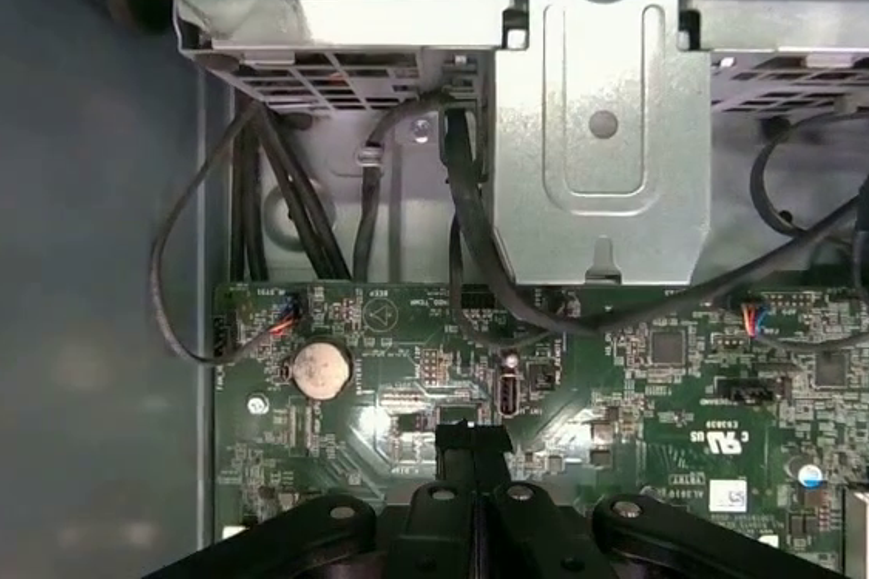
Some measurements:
Would you need to subtract from the metal drive cage's x-coordinate to reach the centre's x?
Yes.
A curtain is raised over the photo from its bottom edge. Which of the metal drive cage or the round coin battery located at 318,368 gets covered first?
The round coin battery.
If one arm comes in from the left edge of the photo and another from the right, which arm is farther from the metal drive cage, right or left?
Left.
